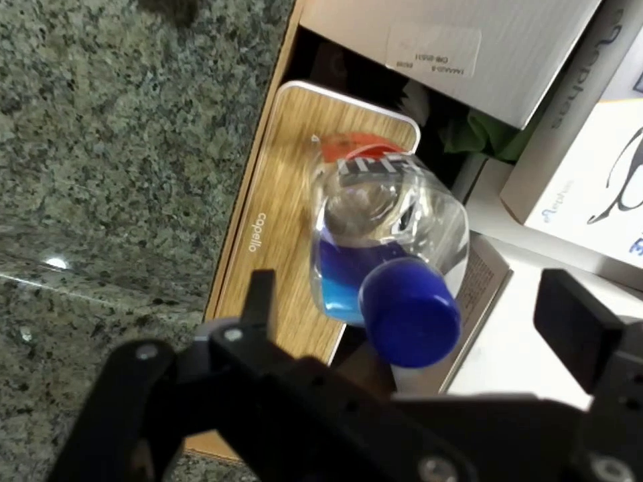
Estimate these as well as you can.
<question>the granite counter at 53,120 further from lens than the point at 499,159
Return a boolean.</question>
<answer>True</answer>
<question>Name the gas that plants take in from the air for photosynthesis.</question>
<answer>Carbon dioxide</answer>
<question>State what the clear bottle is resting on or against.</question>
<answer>The clear bottle is on top of a wood-patterned item labelled "capello".</answer>
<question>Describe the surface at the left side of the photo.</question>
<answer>It is a speckled, polished stone surface that looks like granite.</answer>
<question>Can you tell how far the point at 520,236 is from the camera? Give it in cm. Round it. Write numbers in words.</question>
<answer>Thirty-three centimetres.</answer>
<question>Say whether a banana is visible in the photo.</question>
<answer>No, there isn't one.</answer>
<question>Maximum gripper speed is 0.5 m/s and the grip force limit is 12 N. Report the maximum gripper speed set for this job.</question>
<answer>0.5 m/s</answer>
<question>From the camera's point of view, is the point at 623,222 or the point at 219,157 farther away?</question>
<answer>The point at 219,157.</answer>
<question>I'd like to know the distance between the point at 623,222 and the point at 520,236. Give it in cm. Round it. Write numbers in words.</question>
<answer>Seven centimetres.</answer>
